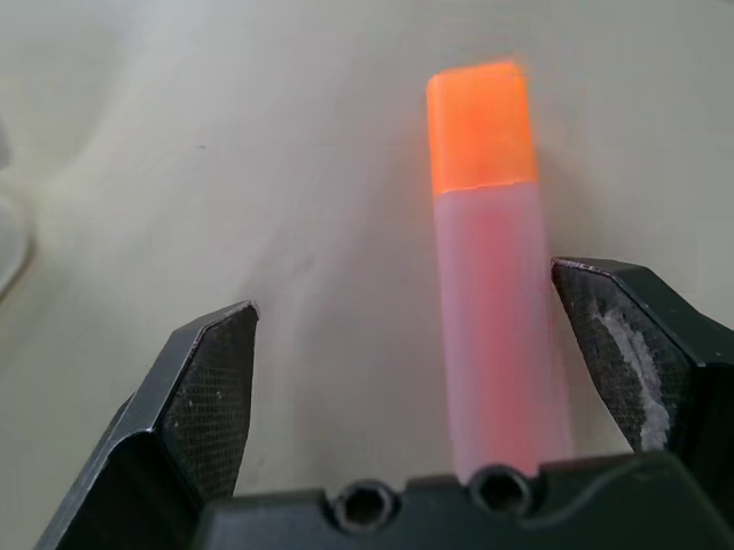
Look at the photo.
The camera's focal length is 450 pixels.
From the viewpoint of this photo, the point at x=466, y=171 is 104 mm away.
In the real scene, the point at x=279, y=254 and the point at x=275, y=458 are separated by 52 mm, point to point.
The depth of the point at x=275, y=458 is 106 mm.
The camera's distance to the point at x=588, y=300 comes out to 85 mm.
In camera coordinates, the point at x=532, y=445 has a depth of 88 mm.
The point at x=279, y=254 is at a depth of 124 mm.
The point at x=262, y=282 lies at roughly 122 mm from the camera.
